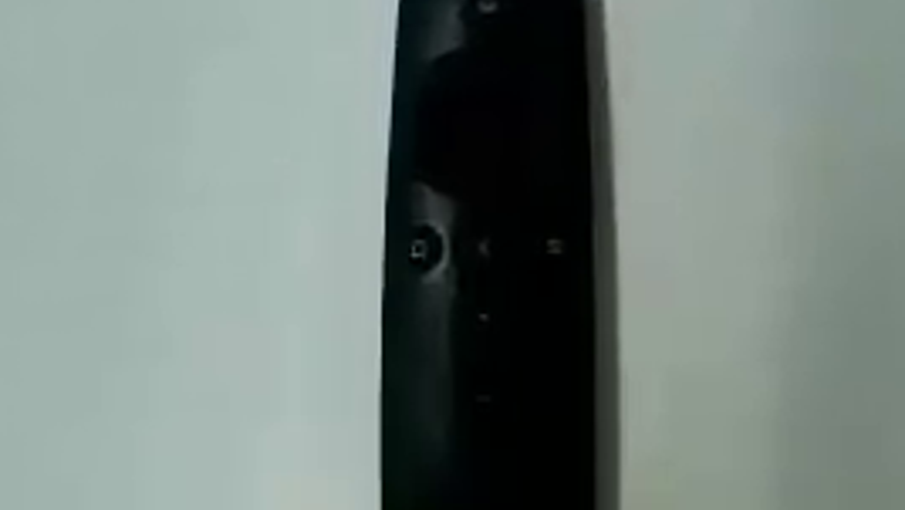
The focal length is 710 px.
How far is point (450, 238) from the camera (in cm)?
11.9
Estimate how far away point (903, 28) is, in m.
0.134
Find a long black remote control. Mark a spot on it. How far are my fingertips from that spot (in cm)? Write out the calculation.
Where the fingertips would meet: at (486, 485), depth ≈ 12.4 cm
Long black remote control: at (487, 305), depth ≈ 11.6 cm
Forward = object depth − fingertip depth = 11.6 − 12.4 = -0.8 cm
Right of the fingertips ≈ 0.1 cm
Down from the fingertips ≈ -3.5 cm
Distance = √(forward² + right² + down²) = √((-0.8)² + 0.1² + (-3.5)²) = 3.6 cm
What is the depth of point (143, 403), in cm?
14.4
